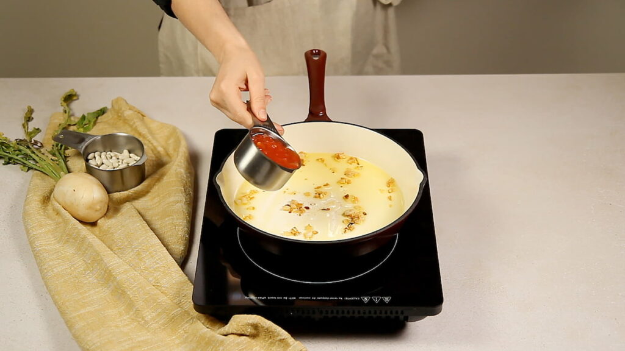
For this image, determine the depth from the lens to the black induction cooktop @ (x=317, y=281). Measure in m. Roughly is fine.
The camera is 1.14 m from the black induction cooktop @ (x=317, y=281).
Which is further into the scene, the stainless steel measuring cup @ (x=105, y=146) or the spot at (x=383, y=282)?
The stainless steel measuring cup @ (x=105, y=146).
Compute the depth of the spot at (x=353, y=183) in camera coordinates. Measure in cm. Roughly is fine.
That's 130 cm.
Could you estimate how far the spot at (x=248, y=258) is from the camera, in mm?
That's 1181 mm.
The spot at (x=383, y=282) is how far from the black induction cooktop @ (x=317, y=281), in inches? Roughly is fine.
Just about 3 in.
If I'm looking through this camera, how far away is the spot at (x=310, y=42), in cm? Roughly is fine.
I'd estimate 169 cm.
